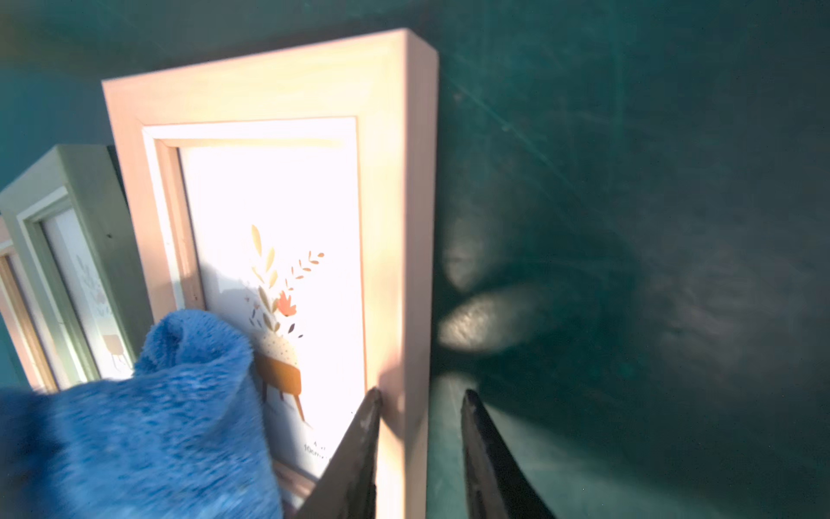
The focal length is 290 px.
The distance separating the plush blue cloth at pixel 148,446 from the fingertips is 8.5 cm.
